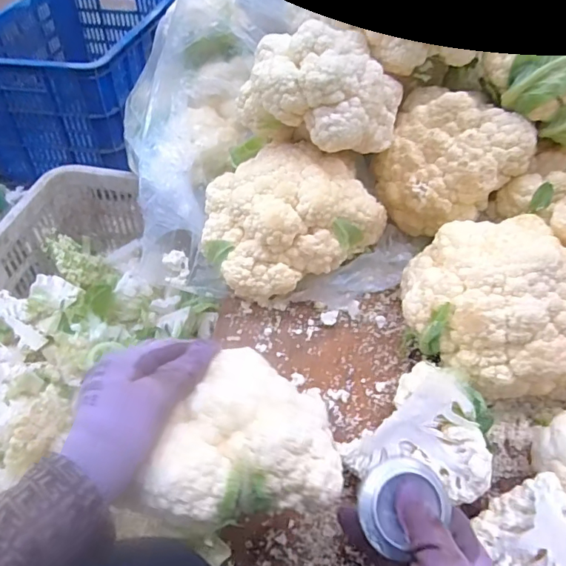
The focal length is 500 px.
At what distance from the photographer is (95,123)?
1.091 m

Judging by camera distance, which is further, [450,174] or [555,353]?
[450,174]

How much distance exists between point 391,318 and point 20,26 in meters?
1.291

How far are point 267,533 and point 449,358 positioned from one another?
0.225 m

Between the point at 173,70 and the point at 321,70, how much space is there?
0.301 meters

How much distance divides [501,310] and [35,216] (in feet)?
2.266

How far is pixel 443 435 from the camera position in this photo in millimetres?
394

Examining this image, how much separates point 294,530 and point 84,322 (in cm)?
41.6

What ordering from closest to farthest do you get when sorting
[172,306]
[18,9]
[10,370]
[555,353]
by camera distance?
[555,353], [10,370], [172,306], [18,9]

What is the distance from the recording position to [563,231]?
49.4 cm

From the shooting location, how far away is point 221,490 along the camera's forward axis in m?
0.303

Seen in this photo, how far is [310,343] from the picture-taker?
0.542 meters

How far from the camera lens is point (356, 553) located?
400mm

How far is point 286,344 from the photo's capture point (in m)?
0.540

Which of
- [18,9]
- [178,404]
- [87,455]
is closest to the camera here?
[87,455]

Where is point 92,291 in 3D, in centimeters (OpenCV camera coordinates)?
(-25.8, 1.2, 67.7)

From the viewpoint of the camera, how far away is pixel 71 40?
150.6 centimetres

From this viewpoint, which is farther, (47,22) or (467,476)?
(47,22)

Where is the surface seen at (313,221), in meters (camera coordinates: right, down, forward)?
(0.031, -0.063, 0.515)

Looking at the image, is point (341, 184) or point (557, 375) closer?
point (557, 375)

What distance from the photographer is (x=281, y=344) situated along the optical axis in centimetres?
54.1

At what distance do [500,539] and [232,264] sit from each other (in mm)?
340

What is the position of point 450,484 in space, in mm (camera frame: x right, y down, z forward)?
(128, 154, 384)
